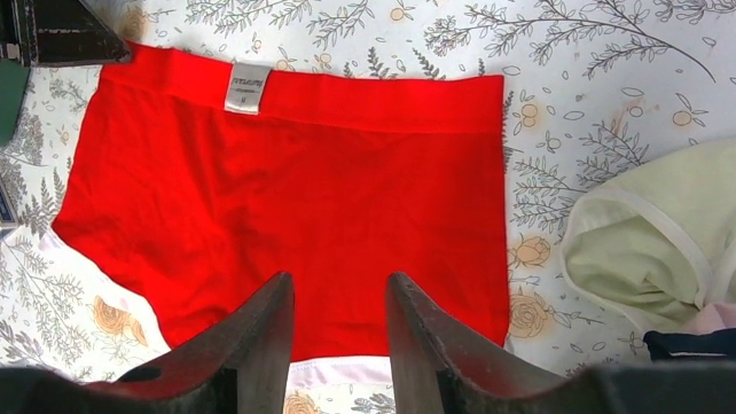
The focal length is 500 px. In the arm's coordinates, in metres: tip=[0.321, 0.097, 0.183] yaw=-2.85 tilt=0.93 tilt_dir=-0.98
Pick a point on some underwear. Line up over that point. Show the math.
Underwear: at (310, 193)
Spot straight below the gripper: (446, 246)
Offset right in the image ≈ -0.093 m
Offset up in the image ≈ 0.035 m
Image right, in the arm's axes = (cos(yaw), sin(yaw)) = (cos(-2.85), sin(-2.85)) = (-0.958, -0.287)
Image up, in the arm's axes = (-sin(yaw), cos(yaw)) = (0.287, -0.958)
Move = offset right × image right + offset up × image up = -0.093 × (-0.958, -0.287) + 0.035 × (0.287, -0.958) = (0.099, -0.007) m
Target = tip + move = (0.321, 0.097) + (0.099, -0.007) = (0.420, 0.090) m
Length of the move = √(0.099² + (-0.007)²) = 0.099 m
Lined up already (within 0.02 m)? 0.099 ≥ 0.02, so no
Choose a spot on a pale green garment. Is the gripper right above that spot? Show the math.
Pale green garment: at (676, 227)
Spot straight below the gripper: (446, 246)
Offset right in the image ≈ 0.122 m
Offset up in the image ≈ 0.013 m
Image right, in the arm's axes = (cos(yaw), sin(yaw)) = (cos(-2.85), sin(-2.85)) = (-0.958, -0.287)
Image up, in the arm's axes = (-sin(yaw), cos(yaw)) = (0.287, -0.958)
Move = offset right × image right + offset up × image up = 0.122 × (-0.958, -0.287) + 0.013 × (0.287, -0.958) = (-0.113, -0.047) m
Target = tip + move = (0.321, 0.097) + (-0.113, -0.047) = (0.208, 0.050) m
Length of the move = √((-0.113)² + (-0.047)²) = 0.122 m
Lined up (within 0.02 m)? 0.122 ≥ 0.02, so no
